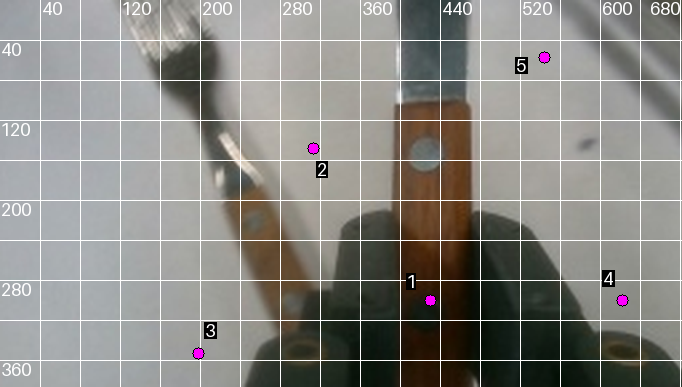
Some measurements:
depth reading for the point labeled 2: 7.4 inches
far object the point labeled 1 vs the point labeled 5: the point labeled 5
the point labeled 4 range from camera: 6.2 inches
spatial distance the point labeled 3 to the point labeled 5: 5.6 inches
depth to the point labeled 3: 6.8 inches
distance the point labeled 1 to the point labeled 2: 4.5 inches
